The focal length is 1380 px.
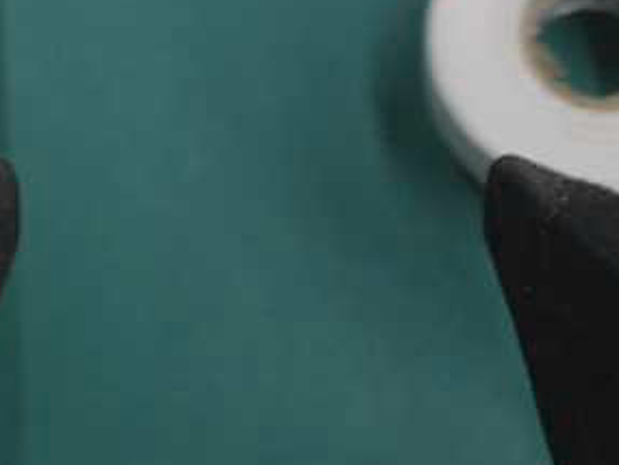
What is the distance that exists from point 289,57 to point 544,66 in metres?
0.059

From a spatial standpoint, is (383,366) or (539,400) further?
(383,366)

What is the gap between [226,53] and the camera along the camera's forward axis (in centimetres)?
32.5

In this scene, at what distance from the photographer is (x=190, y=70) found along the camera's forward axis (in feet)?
1.061

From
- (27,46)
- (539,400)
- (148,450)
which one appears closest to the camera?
(539,400)

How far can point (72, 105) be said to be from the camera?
0.320 metres

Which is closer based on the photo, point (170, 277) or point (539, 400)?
point (539, 400)

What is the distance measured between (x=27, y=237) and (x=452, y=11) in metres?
0.108

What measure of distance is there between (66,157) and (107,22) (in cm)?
3.6

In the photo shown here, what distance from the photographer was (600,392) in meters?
0.140

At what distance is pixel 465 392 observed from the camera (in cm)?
30.0

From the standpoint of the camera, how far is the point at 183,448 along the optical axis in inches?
11.65

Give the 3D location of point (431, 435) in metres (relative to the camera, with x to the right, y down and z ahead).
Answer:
(0.025, 0.043, 0.297)

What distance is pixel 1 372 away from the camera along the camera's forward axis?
0.986 ft

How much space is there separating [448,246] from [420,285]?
11 mm

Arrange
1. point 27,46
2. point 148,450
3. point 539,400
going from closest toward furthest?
point 539,400
point 148,450
point 27,46

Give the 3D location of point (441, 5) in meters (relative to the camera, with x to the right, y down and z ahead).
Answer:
(0.030, -0.051, 0.308)

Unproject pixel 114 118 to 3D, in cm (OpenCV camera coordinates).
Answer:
(-4.5, -2.6, 31.9)

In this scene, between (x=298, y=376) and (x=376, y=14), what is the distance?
89mm

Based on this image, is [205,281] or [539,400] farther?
[205,281]

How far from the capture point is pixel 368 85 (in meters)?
0.322

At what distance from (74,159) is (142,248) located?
2.7 centimetres

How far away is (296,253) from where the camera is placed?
30.9 centimetres
